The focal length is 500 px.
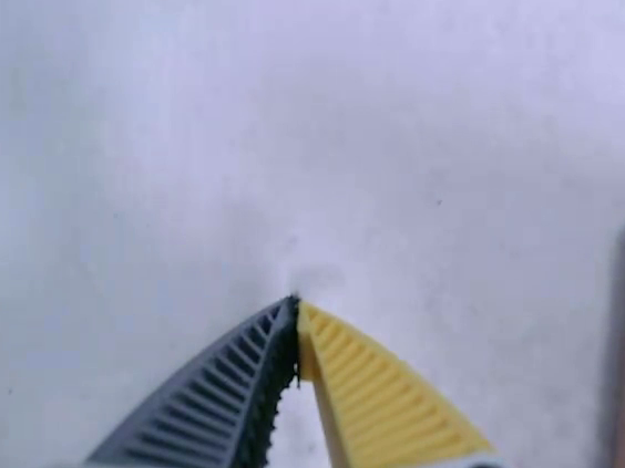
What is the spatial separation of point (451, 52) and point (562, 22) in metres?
0.035

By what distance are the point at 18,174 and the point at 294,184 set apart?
95mm

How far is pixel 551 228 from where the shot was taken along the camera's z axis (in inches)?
5.85

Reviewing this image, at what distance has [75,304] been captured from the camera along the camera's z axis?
0.166m

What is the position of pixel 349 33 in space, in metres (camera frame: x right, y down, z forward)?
(0.012, -0.066, 0.165)

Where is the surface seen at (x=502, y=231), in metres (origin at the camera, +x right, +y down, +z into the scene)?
(0.058, -0.001, 0.150)

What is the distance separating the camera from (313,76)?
16.5cm

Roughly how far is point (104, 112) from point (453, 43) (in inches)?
4.66

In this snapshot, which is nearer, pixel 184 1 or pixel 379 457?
pixel 379 457

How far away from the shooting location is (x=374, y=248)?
6.11 inches

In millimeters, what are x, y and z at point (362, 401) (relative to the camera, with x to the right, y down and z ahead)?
(10, 32, 96)

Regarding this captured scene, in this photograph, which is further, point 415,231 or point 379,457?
point 415,231

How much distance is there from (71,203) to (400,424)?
13.3cm

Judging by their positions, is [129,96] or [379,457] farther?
[129,96]

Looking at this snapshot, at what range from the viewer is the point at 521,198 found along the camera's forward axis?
151 mm

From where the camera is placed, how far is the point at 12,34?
0.592 ft

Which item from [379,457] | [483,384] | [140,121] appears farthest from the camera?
[140,121]

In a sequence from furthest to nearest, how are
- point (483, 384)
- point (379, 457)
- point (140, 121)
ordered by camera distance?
point (140, 121)
point (483, 384)
point (379, 457)

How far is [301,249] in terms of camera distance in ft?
0.519

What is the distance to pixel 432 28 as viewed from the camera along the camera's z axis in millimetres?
161

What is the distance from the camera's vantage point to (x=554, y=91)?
0.503 feet

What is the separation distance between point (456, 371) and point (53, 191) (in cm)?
14.3

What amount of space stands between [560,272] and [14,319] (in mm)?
173
